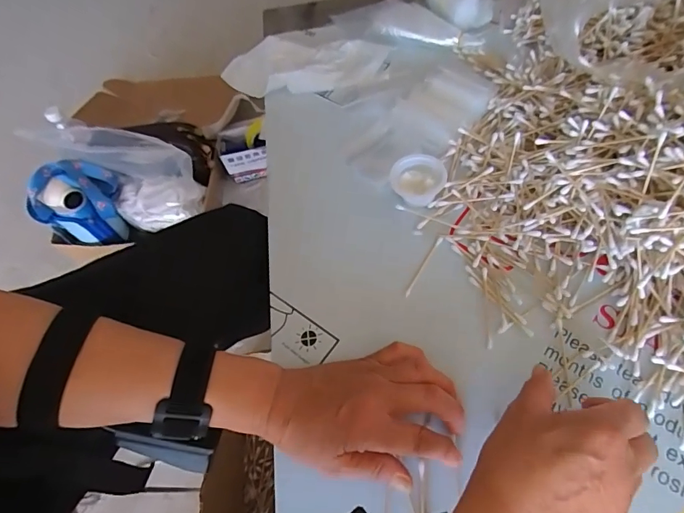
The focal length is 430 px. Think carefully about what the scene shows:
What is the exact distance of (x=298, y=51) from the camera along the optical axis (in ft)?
1.822

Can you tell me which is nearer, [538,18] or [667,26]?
[667,26]

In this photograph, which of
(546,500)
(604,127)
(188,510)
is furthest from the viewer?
(188,510)

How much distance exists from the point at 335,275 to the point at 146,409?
0.186 meters

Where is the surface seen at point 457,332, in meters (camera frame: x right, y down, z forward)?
(0.099, 0.065, 0.360)

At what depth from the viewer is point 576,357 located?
333mm

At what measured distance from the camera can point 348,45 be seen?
1.812 feet

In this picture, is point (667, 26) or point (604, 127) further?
point (667, 26)

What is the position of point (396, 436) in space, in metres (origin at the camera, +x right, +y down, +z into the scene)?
(0.038, 0.123, 0.294)

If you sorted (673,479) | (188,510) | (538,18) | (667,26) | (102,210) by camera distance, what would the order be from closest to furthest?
(673,479)
(667,26)
(538,18)
(188,510)
(102,210)

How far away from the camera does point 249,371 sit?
0.333 meters

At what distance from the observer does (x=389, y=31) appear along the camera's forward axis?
54.4cm

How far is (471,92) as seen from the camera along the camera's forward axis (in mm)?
463

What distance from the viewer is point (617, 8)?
1.356 ft

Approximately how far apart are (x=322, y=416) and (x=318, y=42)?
0.480m

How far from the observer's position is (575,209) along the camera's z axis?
0.364m

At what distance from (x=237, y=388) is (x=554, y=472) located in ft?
0.701

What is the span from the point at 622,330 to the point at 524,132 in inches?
8.60

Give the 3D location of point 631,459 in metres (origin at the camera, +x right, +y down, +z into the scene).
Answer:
(0.168, 0.118, 0.235)

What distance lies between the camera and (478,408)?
0.330 m

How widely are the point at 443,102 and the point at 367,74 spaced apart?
0.106m

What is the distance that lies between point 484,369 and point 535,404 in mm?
70

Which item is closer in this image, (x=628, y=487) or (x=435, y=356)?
(x=628, y=487)
